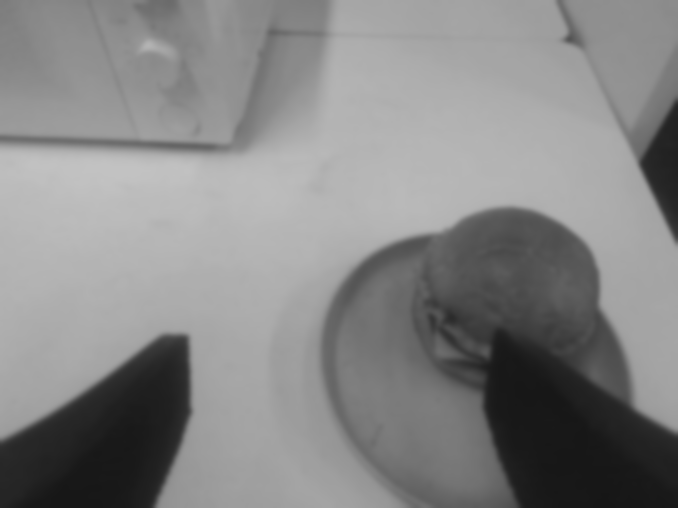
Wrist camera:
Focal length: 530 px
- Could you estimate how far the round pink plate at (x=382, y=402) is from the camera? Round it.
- 14 inches
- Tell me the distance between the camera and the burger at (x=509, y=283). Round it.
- 12 inches
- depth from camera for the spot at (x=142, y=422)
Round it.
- 4 inches
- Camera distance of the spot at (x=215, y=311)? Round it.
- 16 inches
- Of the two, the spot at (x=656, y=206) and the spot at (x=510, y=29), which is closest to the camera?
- The spot at (x=656, y=206)
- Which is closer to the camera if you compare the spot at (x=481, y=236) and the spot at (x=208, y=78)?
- The spot at (x=481, y=236)
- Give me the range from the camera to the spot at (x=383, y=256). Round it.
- 16 inches
